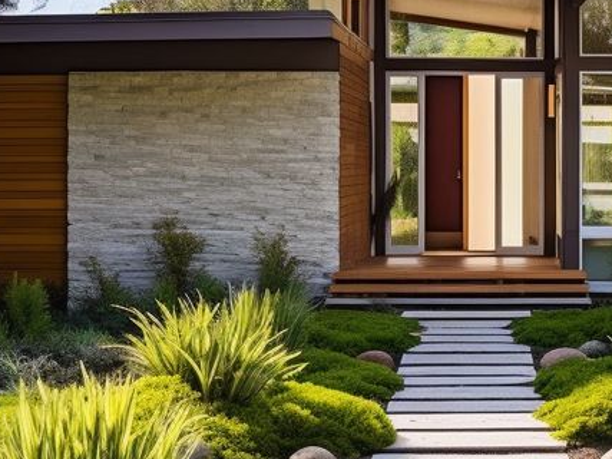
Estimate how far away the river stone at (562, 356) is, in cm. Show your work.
Endpoints: (538, 364), (584, 353)
Physical size: about 32.7 cm
Size in pixels = sqrt((584 - 538)^2 + (364 - 353)^2) = 47 px
Focal length: about 1590 px
Depth = focal length * physical size / size in pixels = 1590 * 32.7 / 47 = 1106.2 cm
